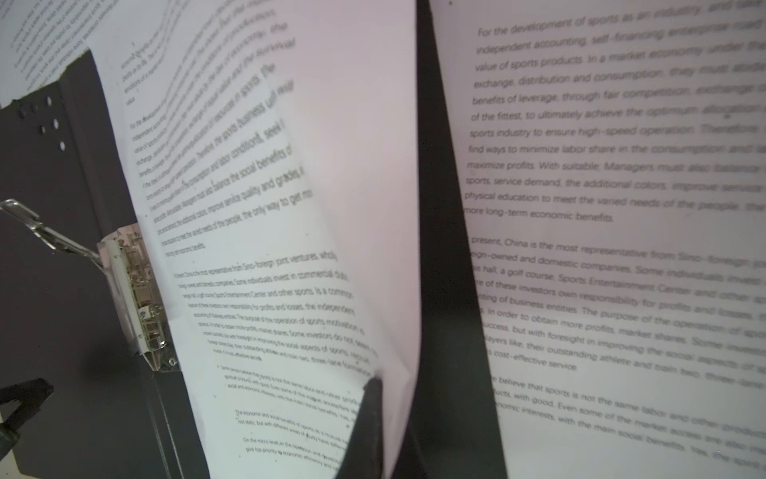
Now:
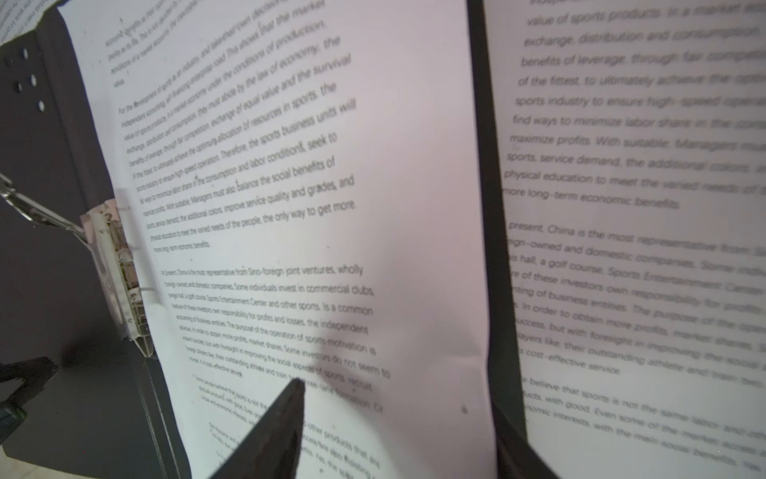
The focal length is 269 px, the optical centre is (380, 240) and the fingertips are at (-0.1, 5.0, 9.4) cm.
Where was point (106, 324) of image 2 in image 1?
[119, 339]
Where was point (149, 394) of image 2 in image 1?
[156, 405]
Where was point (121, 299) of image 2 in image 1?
[132, 317]
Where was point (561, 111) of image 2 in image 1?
[508, 141]
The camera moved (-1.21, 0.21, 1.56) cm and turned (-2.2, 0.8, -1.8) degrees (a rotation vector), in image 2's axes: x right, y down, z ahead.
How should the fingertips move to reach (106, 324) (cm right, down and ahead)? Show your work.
In image 1: (119, 339)
Lens distortion: small
Without the rotation = (119, 339) rotated by (2.2, -0.8, 1.8) degrees = (112, 320)
Shift in x = 112 - 106 = 6 px, too small to triangulate
Depth by eye ≈ 19.1 cm
Right of the camera ≈ -19.6 cm
Down from the camera ≈ 5.6 cm
Offset = (right, down, depth) - fingertips = (-19.6, 5.6, 19.1) - (-0.1, 5.0, 9.4) = (-19.5, 0.6, 9.7) cm
Between the fingers? no
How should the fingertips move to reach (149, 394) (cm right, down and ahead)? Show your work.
In image 1: (156, 405)
Lens distortion: small
Without the rotation = (156, 405) rotated by (2.2, -0.8, 1.8) degrees = (150, 386)
Shift in y = 386 - 394 = -8 px, too small to triangulate
Depth by eye ≈ 19.1 cm
Right of the camera ≈ -16.6 cm
Down from the camera ≈ 10.2 cm
Offset = (right, down, depth) - fingertips = (-16.6, 10.2, 19.1) - (-0.1, 5.0, 9.4) = (-16.5, 5.2, 9.7) cm
Between the fingers? no
